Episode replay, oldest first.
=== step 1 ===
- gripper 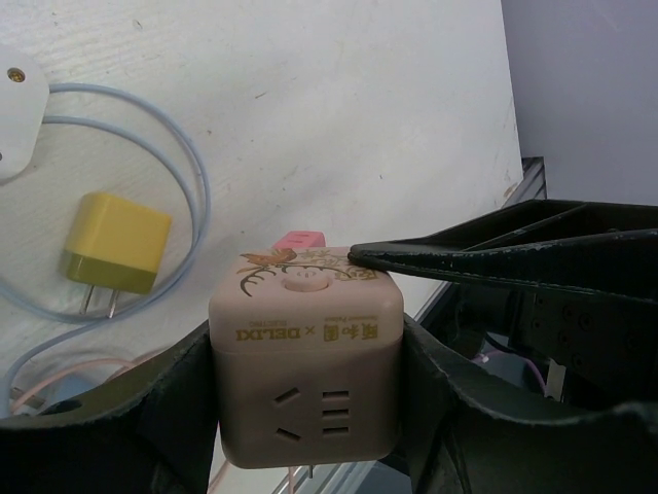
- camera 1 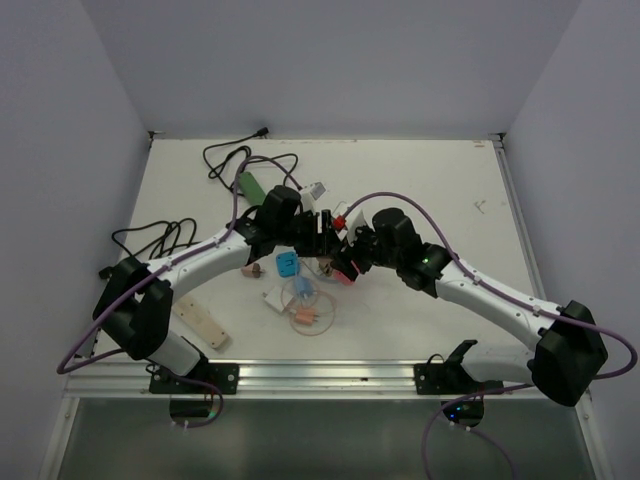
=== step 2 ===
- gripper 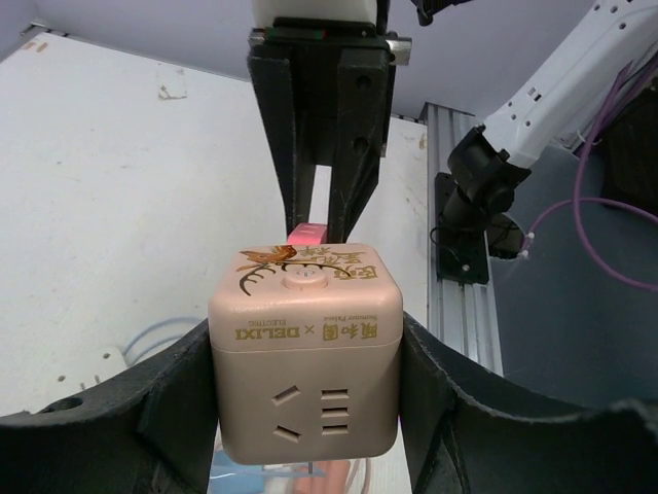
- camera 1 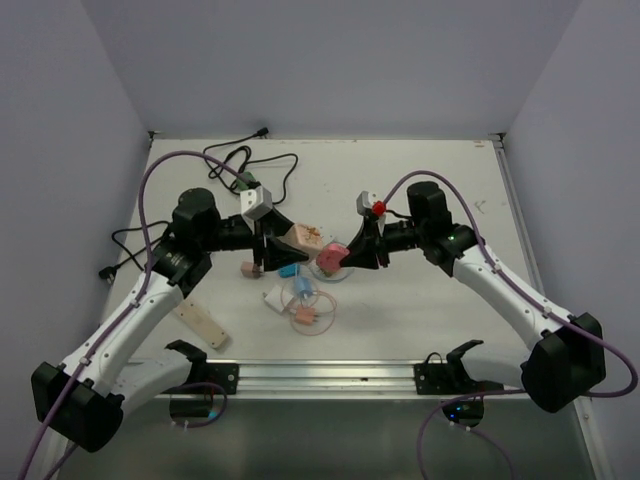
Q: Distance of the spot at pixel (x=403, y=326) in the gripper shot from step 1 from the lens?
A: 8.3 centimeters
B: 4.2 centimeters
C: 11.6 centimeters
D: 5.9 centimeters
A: C
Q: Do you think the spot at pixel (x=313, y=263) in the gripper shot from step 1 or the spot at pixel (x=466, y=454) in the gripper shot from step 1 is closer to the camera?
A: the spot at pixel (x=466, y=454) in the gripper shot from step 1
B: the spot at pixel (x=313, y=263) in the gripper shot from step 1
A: A
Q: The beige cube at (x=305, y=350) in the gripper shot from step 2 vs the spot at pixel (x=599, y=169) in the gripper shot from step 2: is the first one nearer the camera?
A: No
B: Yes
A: B
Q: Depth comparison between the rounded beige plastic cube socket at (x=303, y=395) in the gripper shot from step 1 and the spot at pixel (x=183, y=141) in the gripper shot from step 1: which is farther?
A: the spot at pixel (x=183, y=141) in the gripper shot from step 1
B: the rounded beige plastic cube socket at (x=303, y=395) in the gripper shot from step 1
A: A
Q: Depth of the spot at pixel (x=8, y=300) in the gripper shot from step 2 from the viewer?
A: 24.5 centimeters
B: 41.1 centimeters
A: B
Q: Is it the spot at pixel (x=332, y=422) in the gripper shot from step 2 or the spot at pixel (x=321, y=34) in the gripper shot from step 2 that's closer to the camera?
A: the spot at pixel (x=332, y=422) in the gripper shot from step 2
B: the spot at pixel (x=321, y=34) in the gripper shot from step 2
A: A
